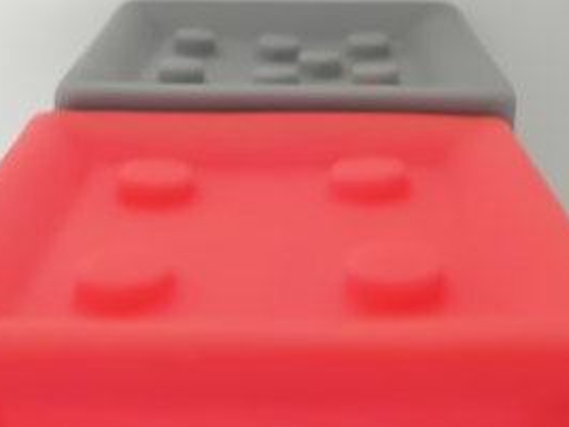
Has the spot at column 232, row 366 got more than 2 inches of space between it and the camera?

Yes.

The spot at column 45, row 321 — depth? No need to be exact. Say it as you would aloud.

Three inches.

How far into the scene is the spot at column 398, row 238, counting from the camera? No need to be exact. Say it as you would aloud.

Four inches.

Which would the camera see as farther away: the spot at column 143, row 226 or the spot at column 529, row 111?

The spot at column 529, row 111.

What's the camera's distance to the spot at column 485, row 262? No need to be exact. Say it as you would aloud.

Three inches.

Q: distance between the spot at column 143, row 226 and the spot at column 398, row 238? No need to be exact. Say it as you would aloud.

One inch.

